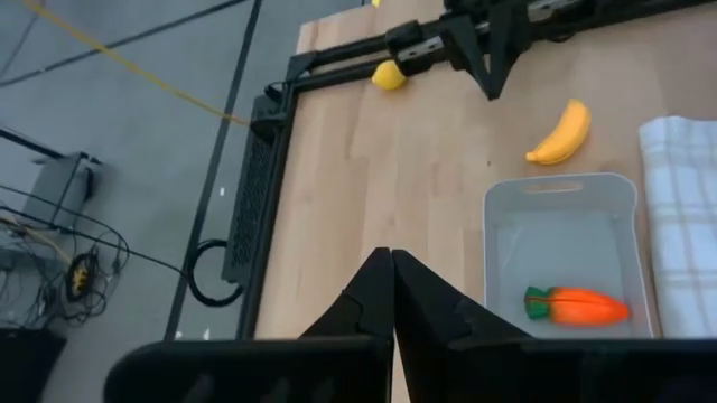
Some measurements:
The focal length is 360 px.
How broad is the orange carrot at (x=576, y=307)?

37 millimetres

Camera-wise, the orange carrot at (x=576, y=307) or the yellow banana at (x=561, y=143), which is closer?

the orange carrot

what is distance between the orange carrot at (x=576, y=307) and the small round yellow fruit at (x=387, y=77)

421 millimetres

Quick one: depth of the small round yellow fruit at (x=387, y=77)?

587 millimetres

